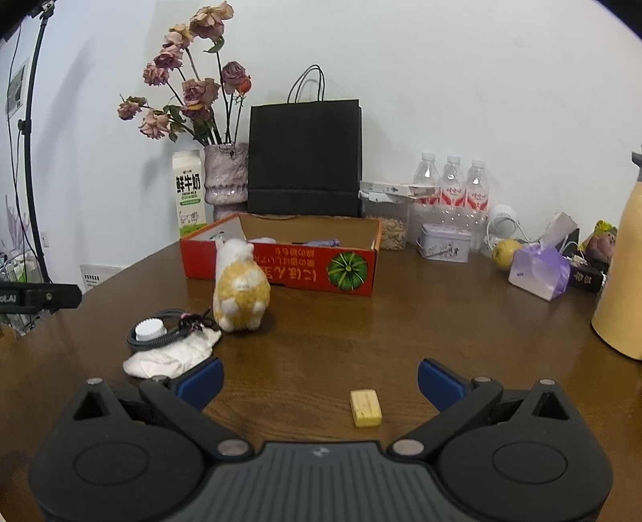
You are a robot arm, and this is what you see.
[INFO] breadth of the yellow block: 0.022 m
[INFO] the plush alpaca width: 0.056 m
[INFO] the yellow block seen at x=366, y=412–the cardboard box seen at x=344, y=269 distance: 0.238 m
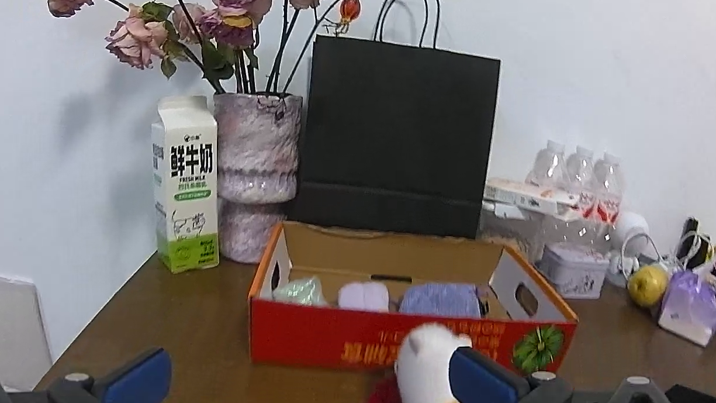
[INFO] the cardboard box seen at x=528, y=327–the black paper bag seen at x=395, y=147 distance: 0.296 m
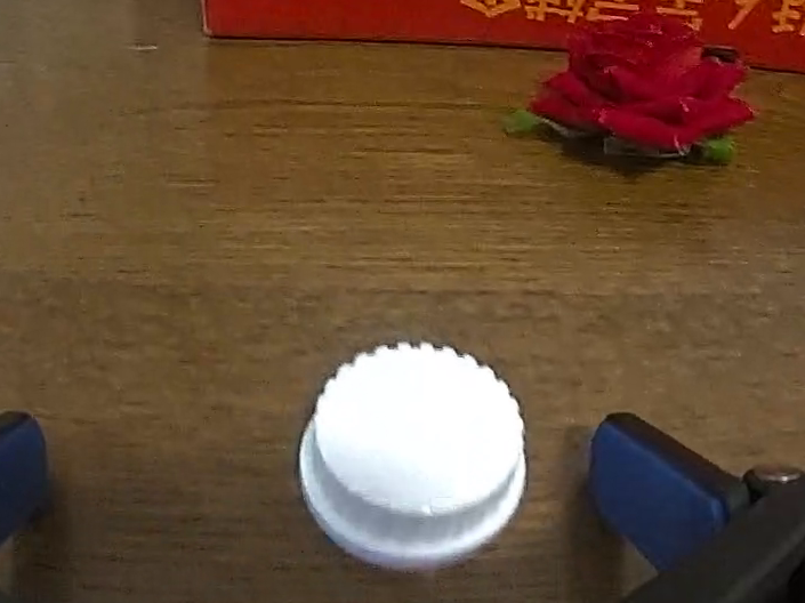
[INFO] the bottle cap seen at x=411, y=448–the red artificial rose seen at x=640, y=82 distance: 0.126 m
